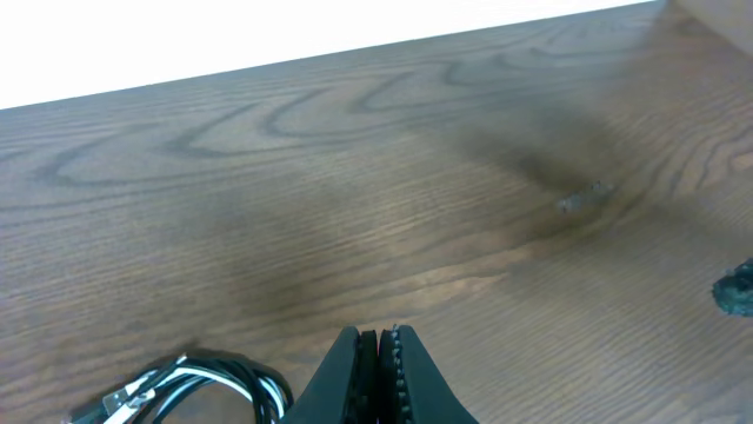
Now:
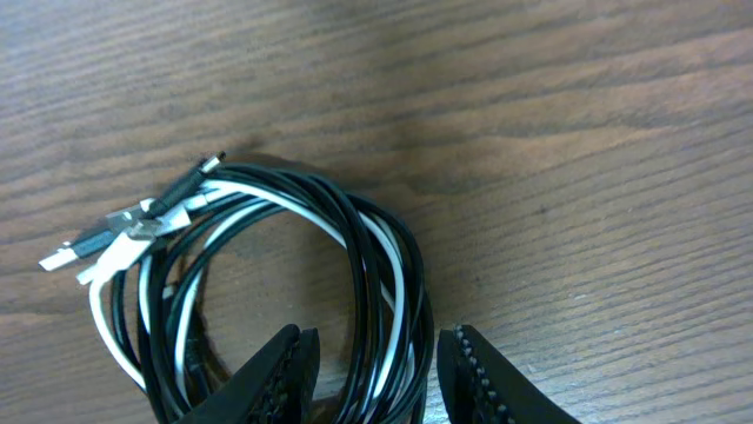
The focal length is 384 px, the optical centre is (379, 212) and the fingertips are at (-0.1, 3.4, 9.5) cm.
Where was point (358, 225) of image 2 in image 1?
[258, 386]
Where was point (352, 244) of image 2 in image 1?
[255, 398]
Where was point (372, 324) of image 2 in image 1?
out of view
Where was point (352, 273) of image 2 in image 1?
[255, 417]
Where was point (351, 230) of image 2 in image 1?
[254, 389]
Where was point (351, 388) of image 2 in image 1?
out of view
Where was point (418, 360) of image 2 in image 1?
out of view
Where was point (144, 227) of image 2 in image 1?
[136, 400]
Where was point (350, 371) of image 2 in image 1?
out of view
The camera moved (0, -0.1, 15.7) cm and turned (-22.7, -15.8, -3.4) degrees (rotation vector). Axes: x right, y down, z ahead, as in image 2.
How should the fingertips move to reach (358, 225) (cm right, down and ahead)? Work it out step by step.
Same point in image 1: (258, 386)
Lens distortion: small, but the shift is too small to rely on once the turn is undone
Estimated depth ≈ 14.5 cm
Right of the camera = (x - centre x) × depth / focal length = (358 - 379) × 14.5 / 384 = -0.8 cm
Down from the camera = (y - centre y) × depth / focal length = (225 - 212) × 14.5 / 384 = 0.5 cm
From the fingertips = (right, down, depth) - fingertips = (-0.8, 0.5, 14.5) - (-0.1, 3.4, 9.5) = (-0.7, -2.9, 5.0) cm
Is that point where the fingertips would close? no
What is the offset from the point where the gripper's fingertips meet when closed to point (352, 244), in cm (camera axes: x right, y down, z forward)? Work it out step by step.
Same point in image 1: (255, 398)
Lens distortion: small, but the shift is too small to rely on once the turn is undone
Estimated depth ≈ 14.5 cm
Right of the camera = (x - centre x) × depth / focal length = (352 - 379) × 14.5 / 384 = -1.0 cm
Down from the camera = (y - centre y) × depth / focal length = (244 - 212) × 14.5 / 384 = 1.2 cm
From the fingertips = (right, down, depth) - fingertips = (-1.0, 1.2, 14.5) - (-0.1, 3.4, 9.5) = (-0.9, -2.2, 5.0) cm
Is that point where the fingertips would close? no
